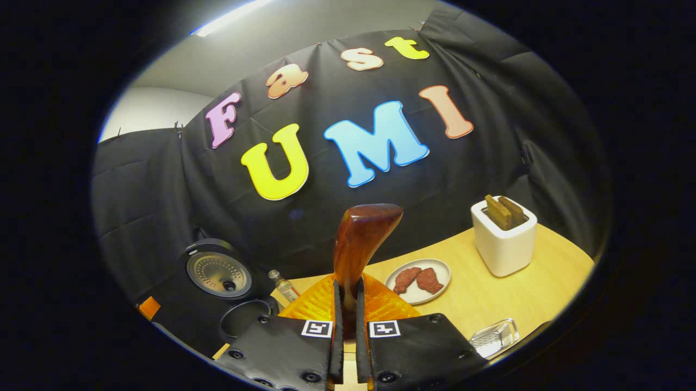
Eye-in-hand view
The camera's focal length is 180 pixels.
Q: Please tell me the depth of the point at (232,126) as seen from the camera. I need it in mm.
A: Around 723 mm
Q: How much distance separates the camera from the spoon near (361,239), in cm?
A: Around 9.2 cm
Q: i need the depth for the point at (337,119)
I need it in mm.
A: Around 673 mm
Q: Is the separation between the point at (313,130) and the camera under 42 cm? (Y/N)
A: N
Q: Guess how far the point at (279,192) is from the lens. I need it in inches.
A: Around 28.6 in
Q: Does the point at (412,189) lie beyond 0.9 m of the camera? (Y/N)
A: N
